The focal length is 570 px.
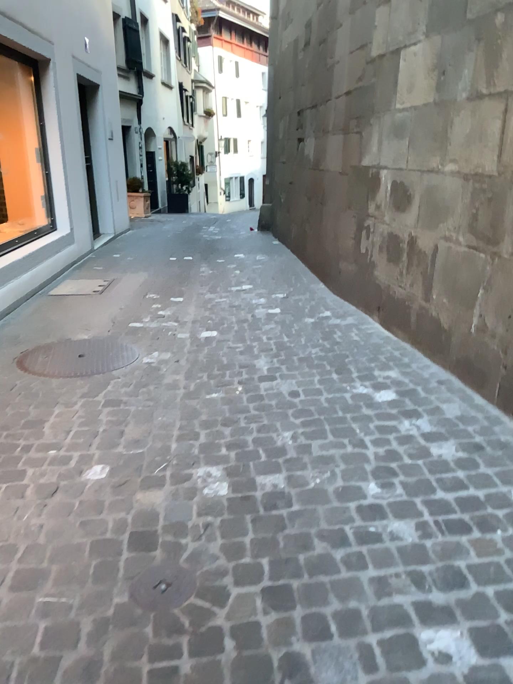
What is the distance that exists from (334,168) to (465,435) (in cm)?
304

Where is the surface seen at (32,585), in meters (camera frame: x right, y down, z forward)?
(-0.65, 0.73, 1.65)

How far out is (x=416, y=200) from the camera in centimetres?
333

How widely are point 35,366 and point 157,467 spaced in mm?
1443

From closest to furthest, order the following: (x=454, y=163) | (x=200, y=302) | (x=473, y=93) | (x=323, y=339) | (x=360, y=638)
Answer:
(x=360, y=638), (x=473, y=93), (x=454, y=163), (x=323, y=339), (x=200, y=302)

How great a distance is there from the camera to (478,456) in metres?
2.19

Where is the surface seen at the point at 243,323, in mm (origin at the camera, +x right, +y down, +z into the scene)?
(-87, -80, 4047)

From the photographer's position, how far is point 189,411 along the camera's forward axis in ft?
8.98

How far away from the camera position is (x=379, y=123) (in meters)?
3.78

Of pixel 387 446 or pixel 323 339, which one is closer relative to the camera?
pixel 387 446

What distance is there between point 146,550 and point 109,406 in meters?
1.14

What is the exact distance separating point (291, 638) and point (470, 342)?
1849 mm

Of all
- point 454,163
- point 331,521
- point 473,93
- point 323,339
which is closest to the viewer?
point 331,521

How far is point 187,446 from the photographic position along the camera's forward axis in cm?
241

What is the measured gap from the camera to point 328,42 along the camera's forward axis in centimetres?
495

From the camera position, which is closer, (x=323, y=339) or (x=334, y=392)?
(x=334, y=392)

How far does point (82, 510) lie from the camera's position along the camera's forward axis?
1.99 metres

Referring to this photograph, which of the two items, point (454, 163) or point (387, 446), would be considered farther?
point (454, 163)

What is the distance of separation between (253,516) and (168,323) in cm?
237

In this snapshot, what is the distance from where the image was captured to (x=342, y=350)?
11.3 ft

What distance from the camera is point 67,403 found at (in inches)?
112

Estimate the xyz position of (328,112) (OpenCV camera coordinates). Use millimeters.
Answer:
(633, -1919, 4895)

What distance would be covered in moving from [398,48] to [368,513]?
284cm
